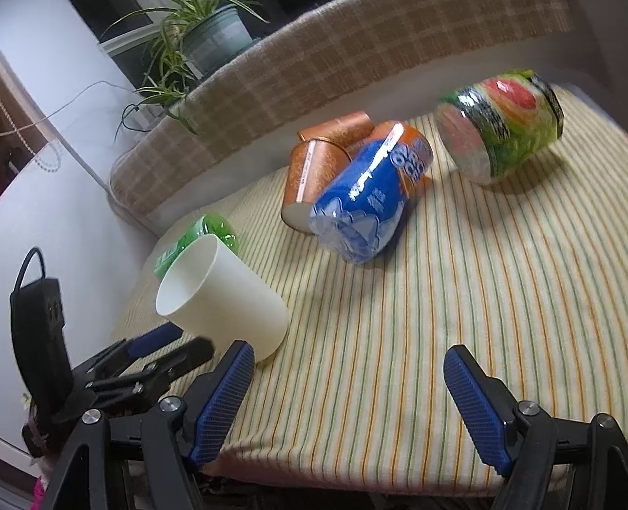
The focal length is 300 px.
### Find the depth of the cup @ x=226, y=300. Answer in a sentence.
Along the camera's viewing axis, the cup @ x=226, y=300 is 206 millimeters out.

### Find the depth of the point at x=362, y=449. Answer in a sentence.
Along the camera's viewing axis, the point at x=362, y=449 is 158 millimeters out.

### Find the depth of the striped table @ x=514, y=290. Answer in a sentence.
Along the camera's viewing axis, the striped table @ x=514, y=290 is 166 millimeters out.

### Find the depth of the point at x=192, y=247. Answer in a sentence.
Along the camera's viewing axis, the point at x=192, y=247 is 240 millimeters out.

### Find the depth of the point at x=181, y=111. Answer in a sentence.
Along the camera's viewing axis, the point at x=181, y=111 is 441 millimeters out.

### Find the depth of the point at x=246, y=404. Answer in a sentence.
Along the camera's viewing axis, the point at x=246, y=404 is 229 millimeters out.

